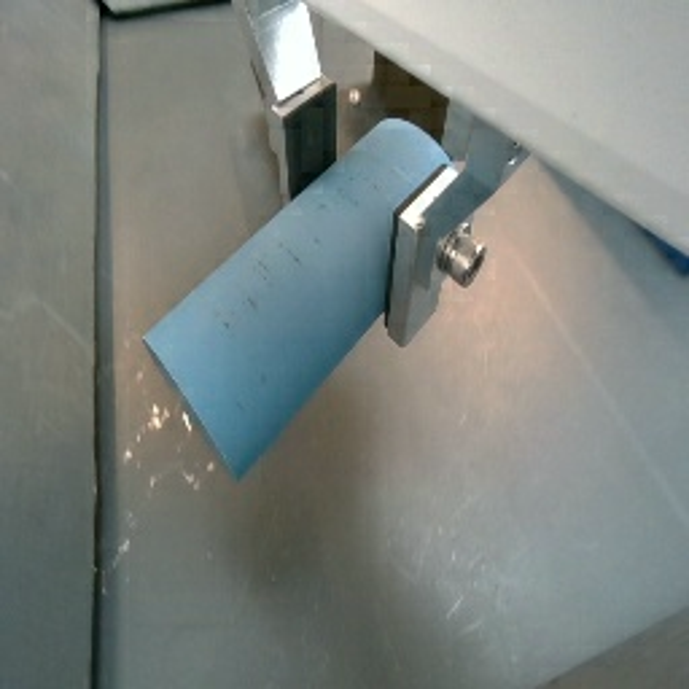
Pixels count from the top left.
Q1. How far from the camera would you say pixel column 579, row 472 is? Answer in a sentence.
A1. From the viewpoint of this photo, pixel column 579, row 472 is 19.9 cm away.

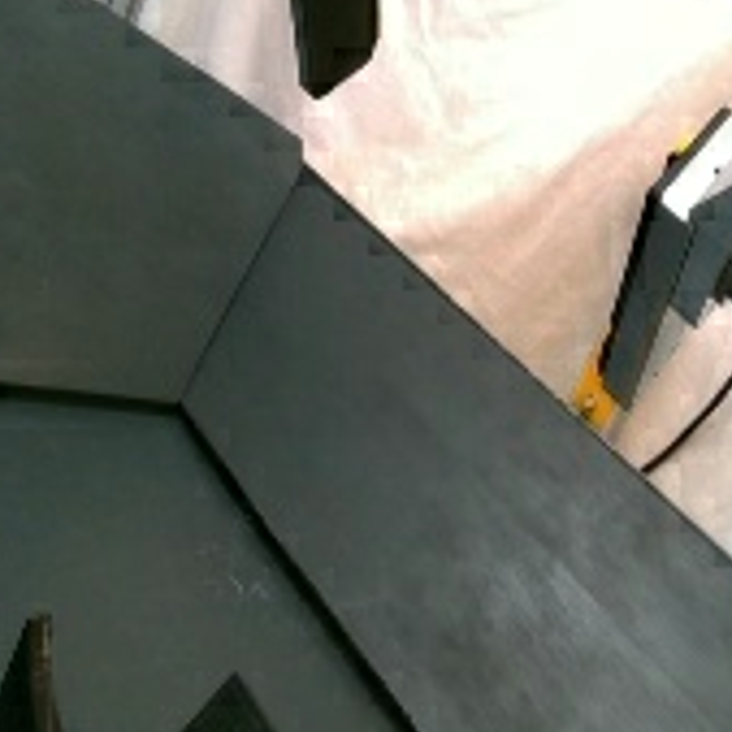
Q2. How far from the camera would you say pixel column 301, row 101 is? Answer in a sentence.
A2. From the viewpoint of this photo, pixel column 301, row 101 is 77.1 cm away.

